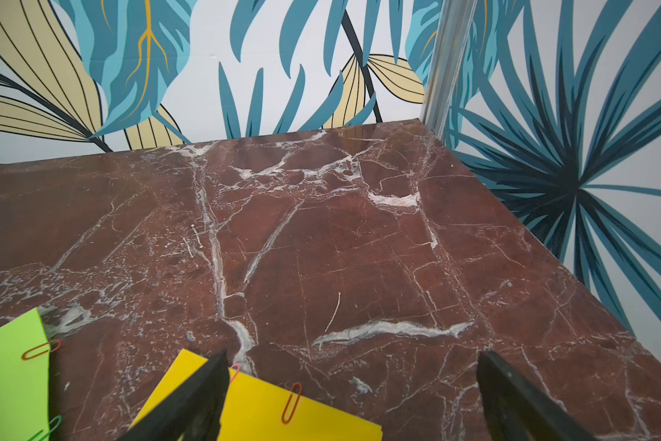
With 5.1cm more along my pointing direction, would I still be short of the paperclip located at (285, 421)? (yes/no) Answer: no
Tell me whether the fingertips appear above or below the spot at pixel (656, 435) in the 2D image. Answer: In the 2D image, the fingertips are above the spot at pixel (656, 435).
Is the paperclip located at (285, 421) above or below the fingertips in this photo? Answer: The paperclip located at (285, 421) appears below the fingertips in the photo.
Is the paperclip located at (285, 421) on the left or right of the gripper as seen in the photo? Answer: Left, that's it.
